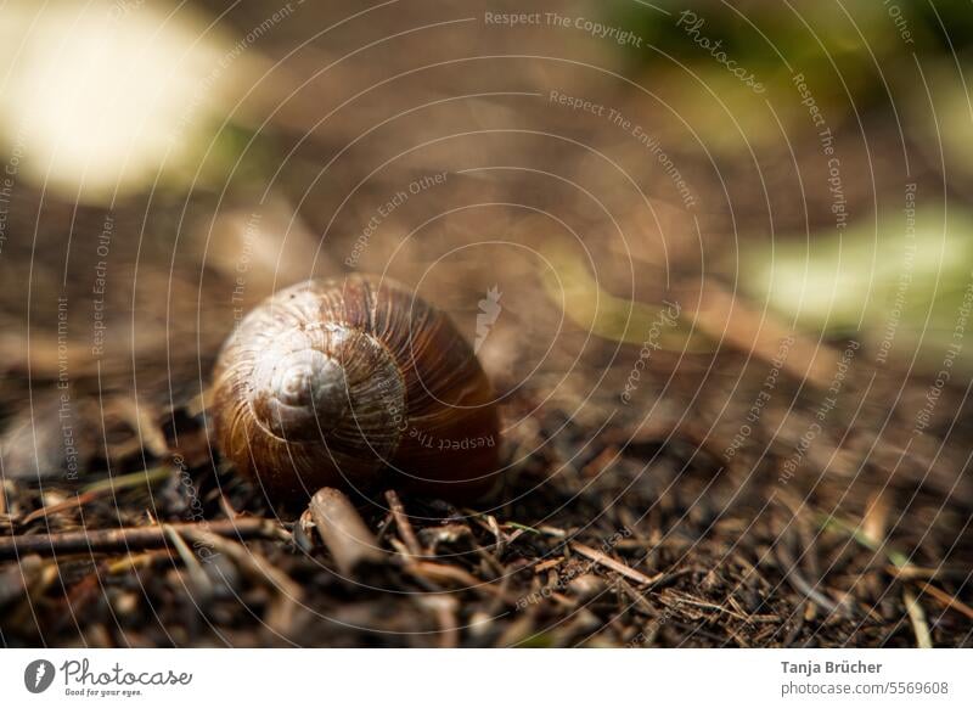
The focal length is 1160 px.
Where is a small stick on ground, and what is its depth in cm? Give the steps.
Location: (614, 565)
Edges: (571, 545), (654, 582)
Apparent size = √((654 - 571)² + (582 - 545)²) = 91 px
Actual size ≈ 1.1 cm
Distance = focal length · actual size / apparent size = 1160 · 1.1 / 91 = 14.0 cm
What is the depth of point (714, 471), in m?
0.17
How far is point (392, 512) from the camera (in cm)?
14.0
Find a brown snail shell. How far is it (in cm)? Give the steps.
Location: (354, 394)
Edges: (218, 367), (498, 423)
Apparent size = √((498 - 218)² + (423 - 367)²) = 286 px
Actual size ≈ 3.5 cm
Distance = focal length · actual size / apparent size = 1160 · 3.5 / 286 = 14.2 cm
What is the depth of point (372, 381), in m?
0.14
